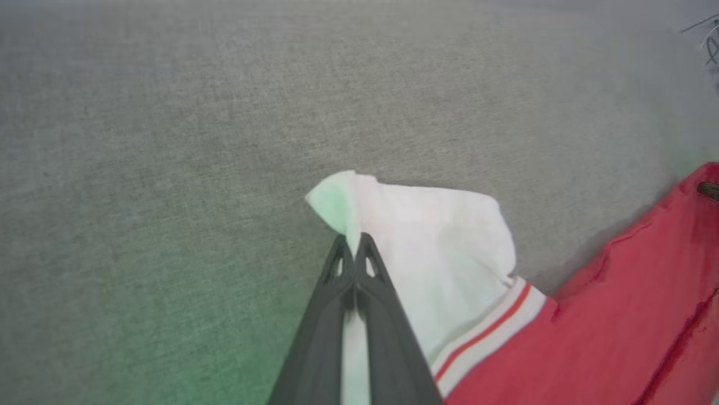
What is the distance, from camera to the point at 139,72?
5.43 inches

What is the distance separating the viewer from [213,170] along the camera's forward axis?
5.38 inches

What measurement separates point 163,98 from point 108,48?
3.9 cm

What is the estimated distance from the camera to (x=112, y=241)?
0.116 m

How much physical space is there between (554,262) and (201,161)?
0.236 metres

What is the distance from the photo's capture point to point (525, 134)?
0.679ft

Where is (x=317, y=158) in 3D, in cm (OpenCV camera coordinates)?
(-2.3, -1.9, 15.6)

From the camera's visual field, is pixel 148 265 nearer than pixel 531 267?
Yes

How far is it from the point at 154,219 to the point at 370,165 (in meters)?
0.113

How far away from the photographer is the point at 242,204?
13.7cm

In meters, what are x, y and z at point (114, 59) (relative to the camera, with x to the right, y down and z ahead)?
(-0.126, -0.068, 0.136)

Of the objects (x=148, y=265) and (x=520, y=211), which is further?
(x=520, y=211)

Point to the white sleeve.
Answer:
(432,235)

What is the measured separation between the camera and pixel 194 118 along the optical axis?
5.55 inches

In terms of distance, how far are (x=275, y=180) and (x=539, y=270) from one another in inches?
7.29

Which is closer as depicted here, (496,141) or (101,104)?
(101,104)

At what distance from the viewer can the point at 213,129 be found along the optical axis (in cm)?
14.2

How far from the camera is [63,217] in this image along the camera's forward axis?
11.3 cm
